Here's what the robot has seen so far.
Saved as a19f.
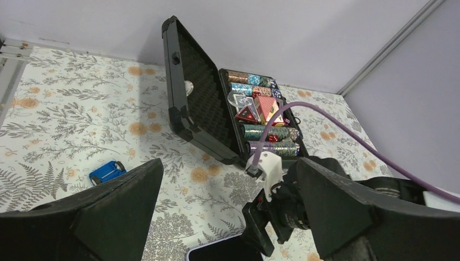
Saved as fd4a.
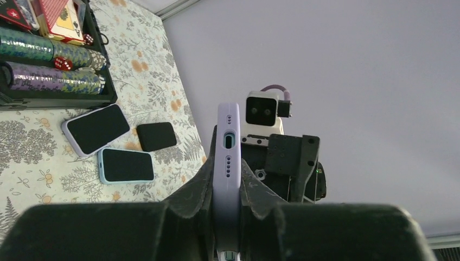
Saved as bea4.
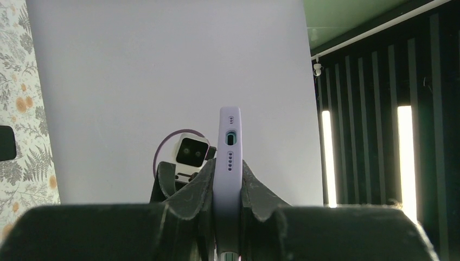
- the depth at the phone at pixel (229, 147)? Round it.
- 0.11 m
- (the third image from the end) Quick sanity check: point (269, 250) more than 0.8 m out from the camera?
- no
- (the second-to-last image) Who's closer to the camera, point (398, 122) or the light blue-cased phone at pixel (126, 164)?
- the light blue-cased phone at pixel (126, 164)
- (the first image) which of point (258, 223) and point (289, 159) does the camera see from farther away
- point (289, 159)
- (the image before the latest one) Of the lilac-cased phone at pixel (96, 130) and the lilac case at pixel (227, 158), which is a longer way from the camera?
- the lilac-cased phone
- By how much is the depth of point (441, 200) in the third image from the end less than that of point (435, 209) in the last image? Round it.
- 1.38 m
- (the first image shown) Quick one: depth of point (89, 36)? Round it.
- 0.61 m
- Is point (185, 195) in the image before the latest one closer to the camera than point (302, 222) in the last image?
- no
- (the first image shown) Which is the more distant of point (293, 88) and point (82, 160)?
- point (293, 88)
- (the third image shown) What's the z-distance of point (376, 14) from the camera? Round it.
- 1.68 m
